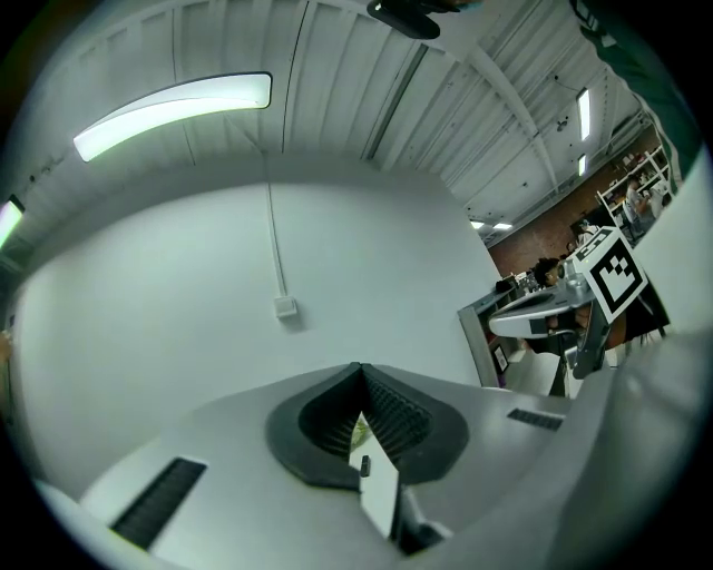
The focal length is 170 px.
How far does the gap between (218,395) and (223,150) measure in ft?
4.98

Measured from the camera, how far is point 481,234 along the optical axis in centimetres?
361.2

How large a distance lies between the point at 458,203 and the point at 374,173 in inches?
42.52

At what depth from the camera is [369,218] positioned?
1058 mm

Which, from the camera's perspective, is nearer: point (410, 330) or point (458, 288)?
point (410, 330)

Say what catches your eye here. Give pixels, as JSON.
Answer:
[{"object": "black stick", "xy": [364, 467]}]

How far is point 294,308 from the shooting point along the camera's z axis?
663mm

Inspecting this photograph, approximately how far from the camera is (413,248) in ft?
3.57

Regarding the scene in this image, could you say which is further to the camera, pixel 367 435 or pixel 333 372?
pixel 367 435

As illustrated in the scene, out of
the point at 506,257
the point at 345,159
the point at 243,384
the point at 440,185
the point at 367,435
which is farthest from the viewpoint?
the point at 506,257

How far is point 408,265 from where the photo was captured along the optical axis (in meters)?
1.01

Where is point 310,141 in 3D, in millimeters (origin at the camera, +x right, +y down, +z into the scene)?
(-362, -1119, 1063)

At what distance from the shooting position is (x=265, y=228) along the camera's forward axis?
0.80 metres

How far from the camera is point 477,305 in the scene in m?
1.00

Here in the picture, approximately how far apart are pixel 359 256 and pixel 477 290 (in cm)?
101.2

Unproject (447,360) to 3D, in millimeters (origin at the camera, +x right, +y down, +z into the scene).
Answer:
(527, 445, 853)

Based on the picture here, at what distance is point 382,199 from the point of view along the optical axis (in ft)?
3.88

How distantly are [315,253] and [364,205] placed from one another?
1.753 ft
